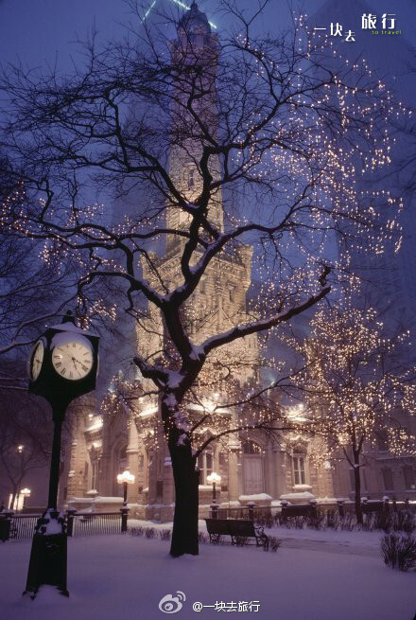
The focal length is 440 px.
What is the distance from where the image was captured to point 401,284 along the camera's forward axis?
63.8 meters

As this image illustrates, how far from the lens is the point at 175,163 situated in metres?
42.4

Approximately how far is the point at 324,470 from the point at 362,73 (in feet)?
105

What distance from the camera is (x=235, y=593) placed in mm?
6160

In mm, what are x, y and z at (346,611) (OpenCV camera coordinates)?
(1714, 3720, 5441)

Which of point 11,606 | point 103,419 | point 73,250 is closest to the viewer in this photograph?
point 11,606

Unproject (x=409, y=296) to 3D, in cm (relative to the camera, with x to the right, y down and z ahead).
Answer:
(3000, -197, 6538)

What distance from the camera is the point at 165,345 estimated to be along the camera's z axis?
22219 mm

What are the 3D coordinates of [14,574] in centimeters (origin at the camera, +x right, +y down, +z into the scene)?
(-346, 473, 788)

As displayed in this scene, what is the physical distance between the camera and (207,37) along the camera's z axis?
35.6 ft

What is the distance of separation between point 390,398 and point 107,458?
21.9m

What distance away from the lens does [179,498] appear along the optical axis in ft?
32.3

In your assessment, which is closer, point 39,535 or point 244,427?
point 39,535

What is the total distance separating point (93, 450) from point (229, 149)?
3351 cm

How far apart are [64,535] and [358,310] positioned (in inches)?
889

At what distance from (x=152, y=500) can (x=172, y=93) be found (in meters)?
24.9

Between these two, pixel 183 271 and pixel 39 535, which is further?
pixel 183 271

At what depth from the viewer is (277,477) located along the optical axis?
33062 millimetres

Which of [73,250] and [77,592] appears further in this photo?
[73,250]

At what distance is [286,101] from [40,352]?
7883 millimetres

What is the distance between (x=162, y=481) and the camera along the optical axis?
28719 mm

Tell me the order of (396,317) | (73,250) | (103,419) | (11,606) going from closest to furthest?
1. (11,606)
2. (73,250)
3. (103,419)
4. (396,317)

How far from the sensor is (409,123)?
24.7m
